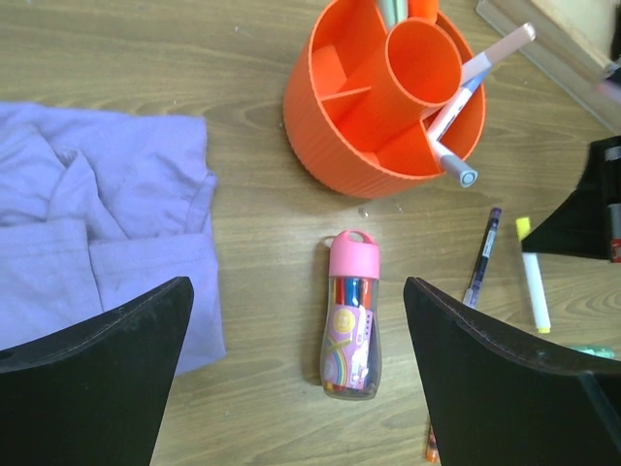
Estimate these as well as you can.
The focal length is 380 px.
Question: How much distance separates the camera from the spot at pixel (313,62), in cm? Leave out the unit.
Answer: 33.0

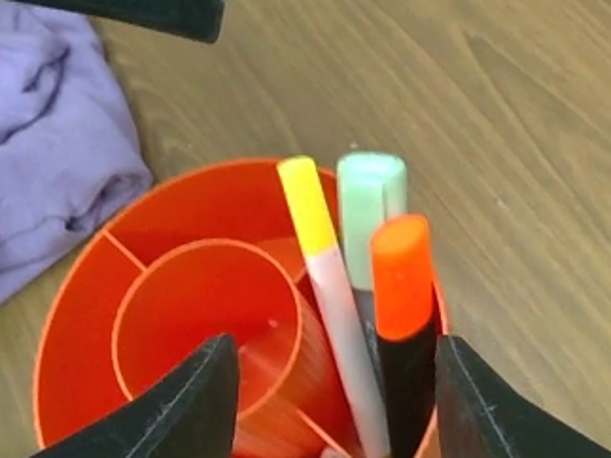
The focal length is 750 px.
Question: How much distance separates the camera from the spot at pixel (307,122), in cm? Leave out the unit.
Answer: 40.2

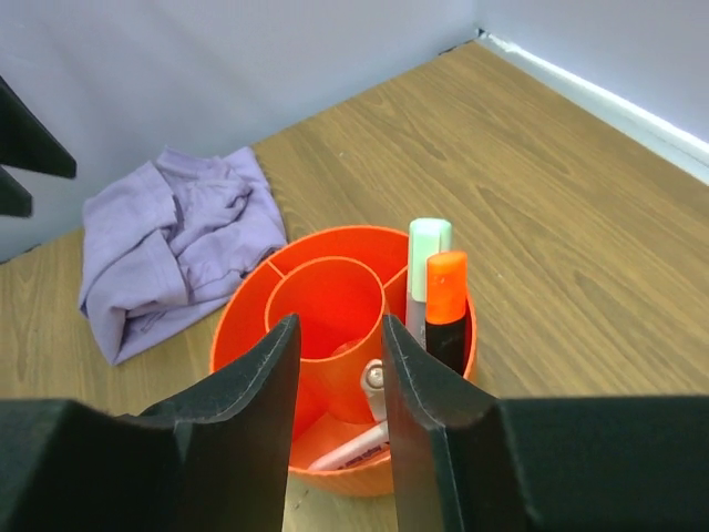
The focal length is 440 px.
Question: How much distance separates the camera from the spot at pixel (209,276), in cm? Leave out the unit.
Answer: 38.9

